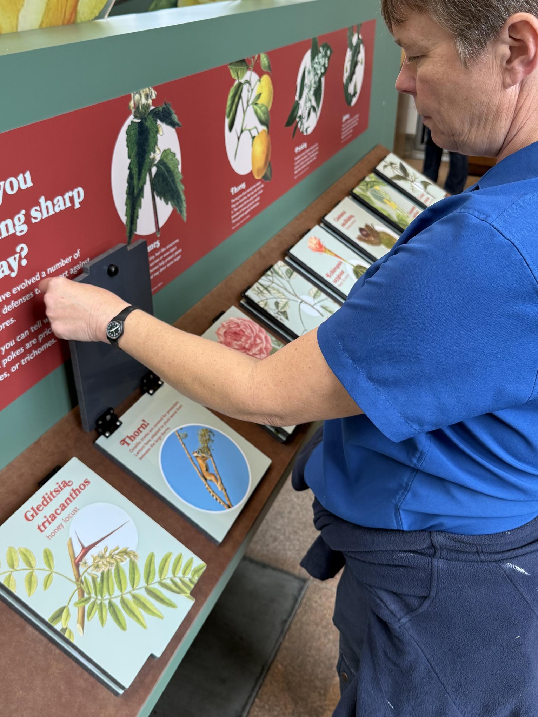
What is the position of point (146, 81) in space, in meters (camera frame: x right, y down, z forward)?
(-0.24, -0.53, 1.23)

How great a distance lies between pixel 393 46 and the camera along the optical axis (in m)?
2.66

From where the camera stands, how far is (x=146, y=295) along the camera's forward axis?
1.30m

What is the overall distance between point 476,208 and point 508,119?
0.18 meters

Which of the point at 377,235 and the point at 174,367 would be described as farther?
the point at 377,235

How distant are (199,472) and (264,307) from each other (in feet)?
1.71

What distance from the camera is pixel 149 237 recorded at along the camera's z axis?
1.37 meters

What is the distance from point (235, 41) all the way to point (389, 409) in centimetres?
110

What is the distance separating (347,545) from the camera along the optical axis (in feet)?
3.50

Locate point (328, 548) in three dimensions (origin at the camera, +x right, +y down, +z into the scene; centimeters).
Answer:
(12, 37, 129)

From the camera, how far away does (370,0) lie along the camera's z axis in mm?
2268

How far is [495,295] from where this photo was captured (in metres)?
0.67

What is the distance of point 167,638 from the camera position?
1.02 metres

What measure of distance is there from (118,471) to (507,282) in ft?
2.59

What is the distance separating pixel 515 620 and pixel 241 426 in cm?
65

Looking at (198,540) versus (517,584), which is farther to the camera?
(198,540)

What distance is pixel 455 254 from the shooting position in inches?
26.9

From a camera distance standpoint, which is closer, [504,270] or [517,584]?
[504,270]

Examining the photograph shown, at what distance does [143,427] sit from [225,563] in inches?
11.8

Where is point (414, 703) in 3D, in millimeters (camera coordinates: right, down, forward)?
(216, 511, 998)

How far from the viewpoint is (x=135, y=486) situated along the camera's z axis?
3.89ft

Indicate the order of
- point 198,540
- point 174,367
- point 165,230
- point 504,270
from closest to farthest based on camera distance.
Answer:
point 504,270 → point 174,367 → point 198,540 → point 165,230

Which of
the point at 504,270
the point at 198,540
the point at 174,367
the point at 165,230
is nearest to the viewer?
the point at 504,270
